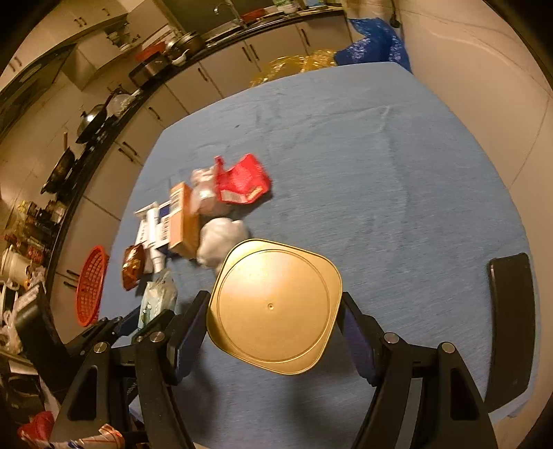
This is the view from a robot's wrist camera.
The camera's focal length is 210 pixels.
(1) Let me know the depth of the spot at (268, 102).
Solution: 38.7cm
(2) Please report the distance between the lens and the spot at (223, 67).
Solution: 115.0cm
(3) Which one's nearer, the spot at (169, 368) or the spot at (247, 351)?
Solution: The spot at (169, 368)
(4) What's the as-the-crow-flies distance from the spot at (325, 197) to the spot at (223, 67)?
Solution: 156.7cm
